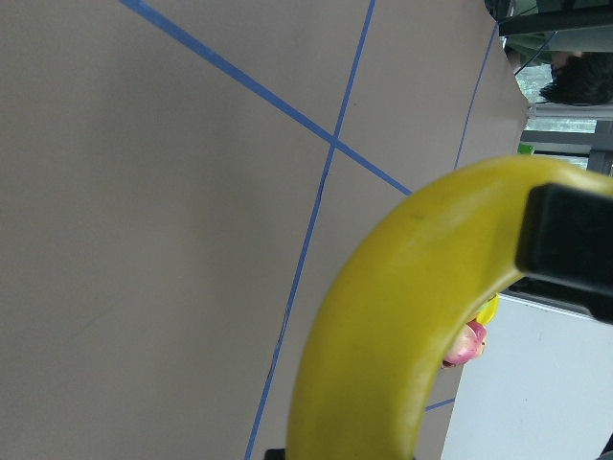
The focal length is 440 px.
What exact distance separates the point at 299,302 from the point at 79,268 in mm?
277

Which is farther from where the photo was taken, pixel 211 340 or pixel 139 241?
pixel 211 340

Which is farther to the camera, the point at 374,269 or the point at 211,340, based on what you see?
the point at 211,340

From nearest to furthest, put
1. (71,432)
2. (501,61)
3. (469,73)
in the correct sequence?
(71,432) < (469,73) < (501,61)

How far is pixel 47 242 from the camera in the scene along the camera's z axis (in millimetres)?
300

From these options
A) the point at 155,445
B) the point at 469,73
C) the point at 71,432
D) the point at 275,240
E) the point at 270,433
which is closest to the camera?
the point at 71,432

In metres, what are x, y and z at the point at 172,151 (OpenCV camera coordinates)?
(-0.110, -0.066, 0.365)

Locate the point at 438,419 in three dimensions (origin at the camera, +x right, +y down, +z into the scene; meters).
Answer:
(0.319, 0.454, 1.076)

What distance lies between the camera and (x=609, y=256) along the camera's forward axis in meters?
0.11

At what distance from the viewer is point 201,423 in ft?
1.47

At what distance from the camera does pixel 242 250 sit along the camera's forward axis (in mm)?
449

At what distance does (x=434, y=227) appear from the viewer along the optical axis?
0.12 meters

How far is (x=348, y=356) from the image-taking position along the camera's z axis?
0.12 meters

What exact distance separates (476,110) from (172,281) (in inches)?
29.26

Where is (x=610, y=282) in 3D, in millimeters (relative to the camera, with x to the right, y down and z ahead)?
(75, 12, 109)

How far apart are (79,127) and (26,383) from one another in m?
0.18

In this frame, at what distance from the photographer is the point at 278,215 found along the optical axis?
1.584 feet

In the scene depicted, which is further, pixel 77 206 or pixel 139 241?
pixel 139 241

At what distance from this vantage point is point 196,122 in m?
0.38

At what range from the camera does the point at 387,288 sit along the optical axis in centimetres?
11.6

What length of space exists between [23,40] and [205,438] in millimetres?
385

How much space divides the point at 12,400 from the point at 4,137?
17.6 centimetres

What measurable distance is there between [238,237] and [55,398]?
0.20 metres
